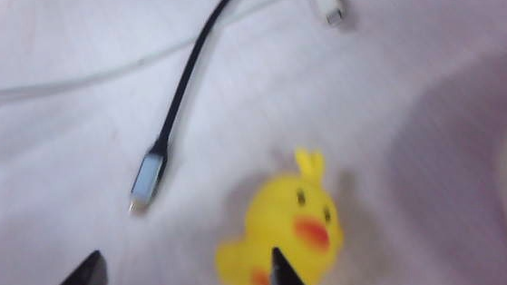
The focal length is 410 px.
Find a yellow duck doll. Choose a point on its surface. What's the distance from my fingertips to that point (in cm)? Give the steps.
Where the fingertips would meet: pixel (190, 254), depth ≈ 9.6 cm
Yellow duck doll: pixel (291, 215), depth ≈ 14.7 cm
Forward = object depth - fingertip depth = 14.7 - 9.6 = 5.1 cm
Right of the fingertips ≈ 3.1 cm
Down from the fingertips ≈ 0.6 cm
Total distance = √(forward² + right² + down²) = √(5.1² + 3.1² + 0.6²) = 6.0 cm
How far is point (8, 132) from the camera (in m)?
0.231
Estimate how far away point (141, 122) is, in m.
0.220
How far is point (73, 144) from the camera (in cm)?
22.0
